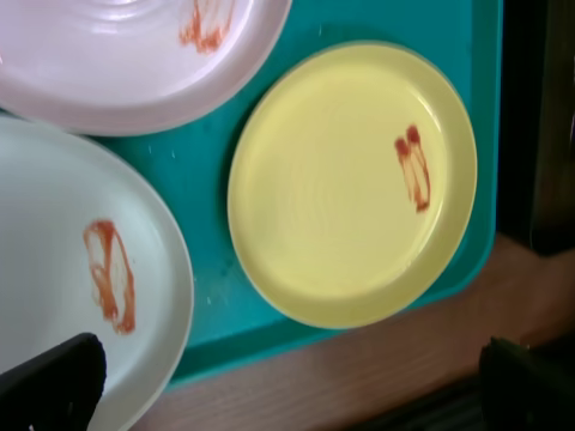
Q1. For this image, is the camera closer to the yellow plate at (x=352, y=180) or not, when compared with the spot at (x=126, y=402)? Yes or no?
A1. no

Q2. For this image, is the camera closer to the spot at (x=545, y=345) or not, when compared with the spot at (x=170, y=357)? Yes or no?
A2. no

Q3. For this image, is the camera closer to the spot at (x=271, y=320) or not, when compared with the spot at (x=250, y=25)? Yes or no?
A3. no

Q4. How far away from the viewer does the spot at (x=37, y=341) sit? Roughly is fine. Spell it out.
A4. two hundred twelve millimetres

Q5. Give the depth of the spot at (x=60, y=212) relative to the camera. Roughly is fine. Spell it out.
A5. two hundred four millimetres

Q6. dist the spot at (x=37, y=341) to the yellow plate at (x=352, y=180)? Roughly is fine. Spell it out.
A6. two hundred twelve millimetres

